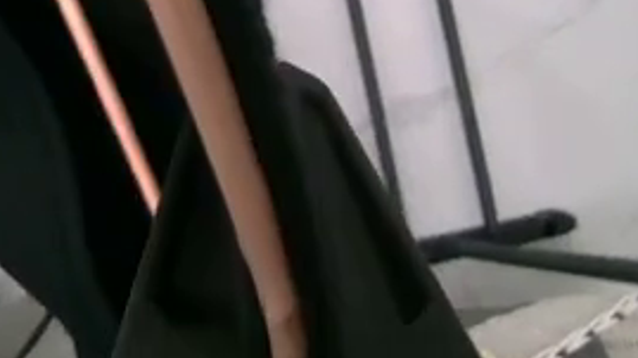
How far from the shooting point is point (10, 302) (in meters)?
0.725

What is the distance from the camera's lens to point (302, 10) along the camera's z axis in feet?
3.590

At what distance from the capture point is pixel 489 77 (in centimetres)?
120.0

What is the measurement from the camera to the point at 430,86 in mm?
1165

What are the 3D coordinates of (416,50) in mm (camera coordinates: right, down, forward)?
(138, -189, 1156)

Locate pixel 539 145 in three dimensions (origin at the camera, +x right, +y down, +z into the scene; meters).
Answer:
(0.325, -0.053, 1.231)

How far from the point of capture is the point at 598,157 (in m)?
1.269

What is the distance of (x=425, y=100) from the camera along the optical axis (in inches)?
45.75

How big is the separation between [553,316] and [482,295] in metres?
0.412

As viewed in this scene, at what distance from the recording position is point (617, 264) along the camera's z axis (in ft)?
2.760

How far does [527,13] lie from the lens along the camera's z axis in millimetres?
1224

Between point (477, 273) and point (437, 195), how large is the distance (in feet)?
0.421

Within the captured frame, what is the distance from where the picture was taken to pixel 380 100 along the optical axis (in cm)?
113.4

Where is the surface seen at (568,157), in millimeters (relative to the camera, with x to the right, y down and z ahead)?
(371, -36, 1248)

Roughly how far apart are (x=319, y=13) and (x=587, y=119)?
459mm
